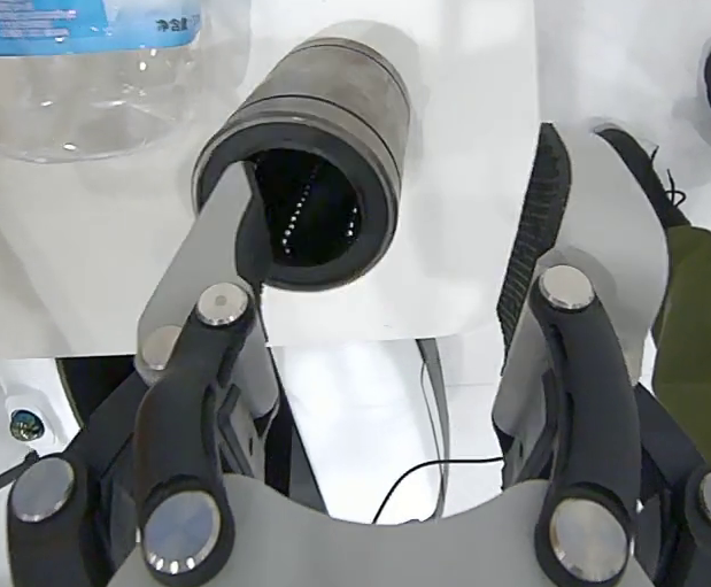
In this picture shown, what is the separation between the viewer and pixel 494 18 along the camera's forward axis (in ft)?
0.53

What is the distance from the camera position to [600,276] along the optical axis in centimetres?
9.0

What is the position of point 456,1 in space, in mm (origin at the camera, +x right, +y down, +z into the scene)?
(29, -90, 158)

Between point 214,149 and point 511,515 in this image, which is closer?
point 511,515

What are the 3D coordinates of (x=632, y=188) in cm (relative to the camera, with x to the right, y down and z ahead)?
(4.9, -1.7, 9.5)

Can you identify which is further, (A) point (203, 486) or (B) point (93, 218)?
(B) point (93, 218)

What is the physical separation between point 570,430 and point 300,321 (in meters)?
0.19

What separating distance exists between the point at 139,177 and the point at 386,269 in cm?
10.4

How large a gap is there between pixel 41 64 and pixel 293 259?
0.08 metres

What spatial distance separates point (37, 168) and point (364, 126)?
0.17 meters

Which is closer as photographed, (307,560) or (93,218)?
(307,560)

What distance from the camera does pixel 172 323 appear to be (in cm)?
9.3

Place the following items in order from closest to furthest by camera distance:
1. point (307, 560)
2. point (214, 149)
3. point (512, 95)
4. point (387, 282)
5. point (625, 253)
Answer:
point (307, 560) → point (625, 253) → point (214, 149) → point (512, 95) → point (387, 282)

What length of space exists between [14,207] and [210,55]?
0.12 metres

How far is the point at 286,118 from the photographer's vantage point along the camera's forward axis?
0.374 ft

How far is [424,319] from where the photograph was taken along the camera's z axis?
24.2 cm

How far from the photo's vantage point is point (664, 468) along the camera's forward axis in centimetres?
7.6

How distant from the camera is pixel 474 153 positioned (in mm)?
190

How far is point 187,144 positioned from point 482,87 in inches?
4.43

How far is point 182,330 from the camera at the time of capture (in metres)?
0.09

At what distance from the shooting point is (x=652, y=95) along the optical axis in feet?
2.40

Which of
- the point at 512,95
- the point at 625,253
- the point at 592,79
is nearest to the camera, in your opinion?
the point at 625,253

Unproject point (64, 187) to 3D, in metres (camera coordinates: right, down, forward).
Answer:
(-0.121, -0.043, 0.233)
